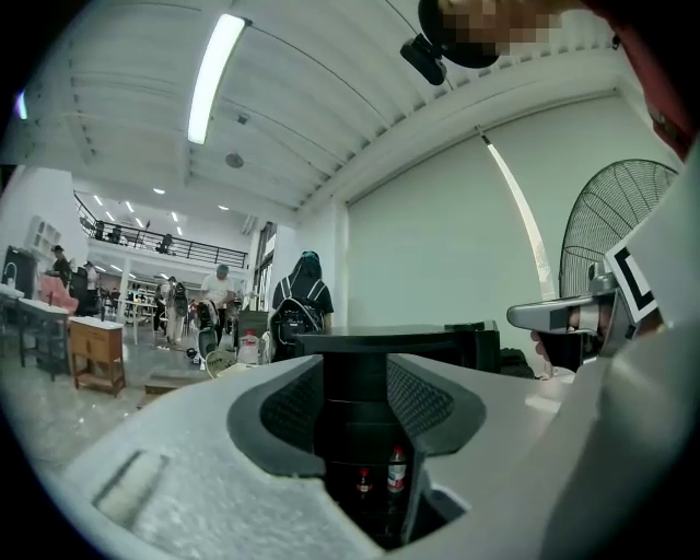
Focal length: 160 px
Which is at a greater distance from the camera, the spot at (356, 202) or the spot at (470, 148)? spot at (356, 202)
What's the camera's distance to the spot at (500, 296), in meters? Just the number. 0.9
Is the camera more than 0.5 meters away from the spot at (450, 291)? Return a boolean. true
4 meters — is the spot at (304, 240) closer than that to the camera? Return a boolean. true
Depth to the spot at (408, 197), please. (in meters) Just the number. 1.6
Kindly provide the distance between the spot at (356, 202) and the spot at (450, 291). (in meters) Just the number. 1.7
